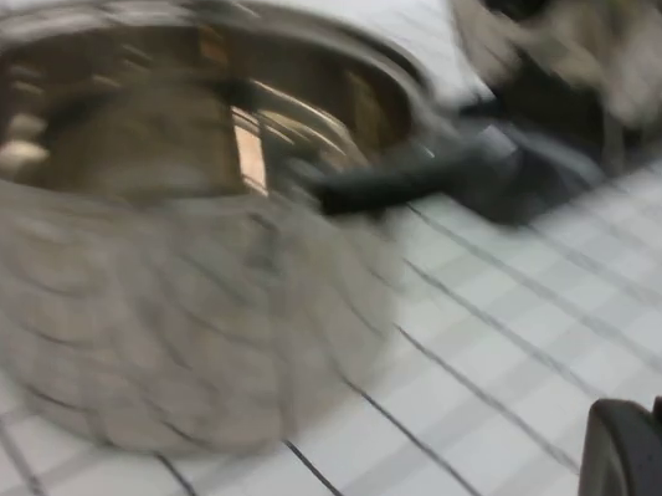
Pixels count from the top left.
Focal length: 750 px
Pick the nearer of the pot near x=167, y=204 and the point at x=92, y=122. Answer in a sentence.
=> Comparing the pot near x=167, y=204 and the point at x=92, y=122, the smaller distance from the camera belongs to the pot near x=167, y=204.
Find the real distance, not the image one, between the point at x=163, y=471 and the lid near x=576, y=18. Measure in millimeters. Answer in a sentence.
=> A string stretched from the point at x=163, y=471 to the lid near x=576, y=18 would measure 376 millimeters.
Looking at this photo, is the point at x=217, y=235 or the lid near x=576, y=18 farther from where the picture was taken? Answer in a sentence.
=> Of the point at x=217, y=235 and the lid near x=576, y=18, the one farther from the camera is the lid near x=576, y=18.
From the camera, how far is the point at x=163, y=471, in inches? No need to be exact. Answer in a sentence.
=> Looking through the camera, the point at x=163, y=471 is about 13 inches away.
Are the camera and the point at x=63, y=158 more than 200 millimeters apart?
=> Yes
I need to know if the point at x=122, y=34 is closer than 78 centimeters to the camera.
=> Yes
